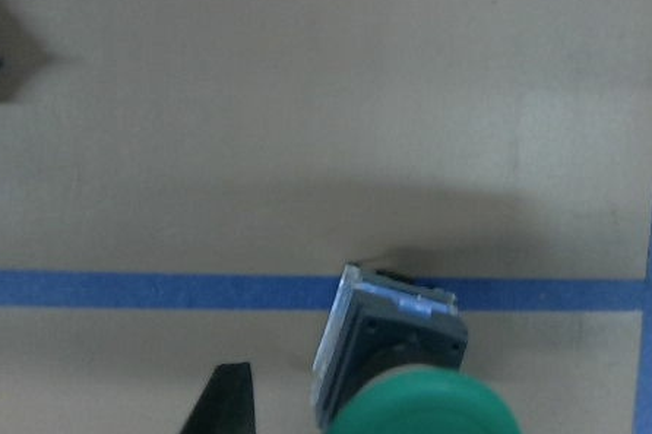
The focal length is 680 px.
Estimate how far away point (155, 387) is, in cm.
18.6
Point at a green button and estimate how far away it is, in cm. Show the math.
Pixel: (421, 425)
Opposite edges: (331, 425), (516, 425)
Apparent span = 516 - 331 = 185 px
True span ≈ 4.0 cm
Distance from the camera = focal length × true span / apparent span = 680 × 4.0 / 185 = 14.7 cm
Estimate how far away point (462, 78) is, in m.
0.194
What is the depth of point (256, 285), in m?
0.188
